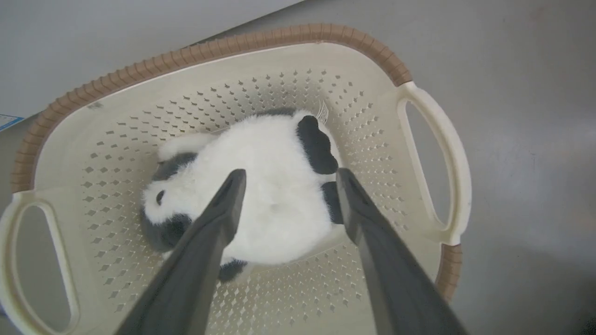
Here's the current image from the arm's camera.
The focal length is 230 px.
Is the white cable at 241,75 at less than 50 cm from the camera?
No white cable in view
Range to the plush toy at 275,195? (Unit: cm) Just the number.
20.3
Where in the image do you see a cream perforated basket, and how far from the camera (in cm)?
233,43, 17.4 cm
